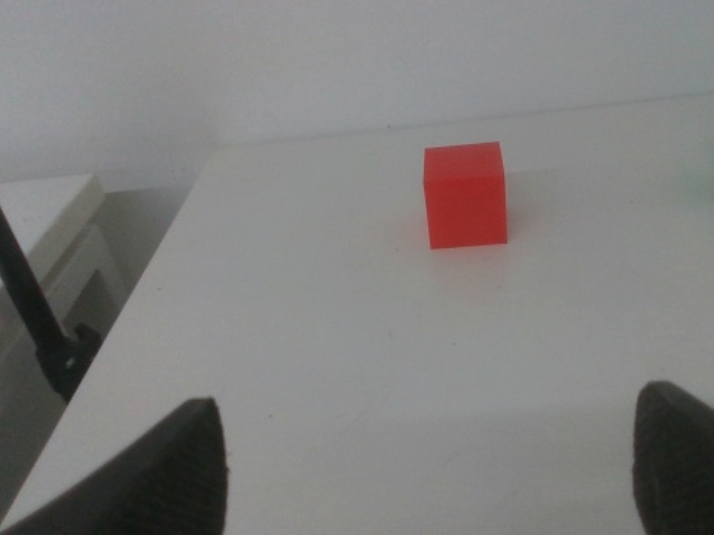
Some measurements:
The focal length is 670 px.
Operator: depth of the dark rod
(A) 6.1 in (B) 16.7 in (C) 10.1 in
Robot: B
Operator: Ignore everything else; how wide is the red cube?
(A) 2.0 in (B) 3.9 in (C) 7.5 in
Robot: A
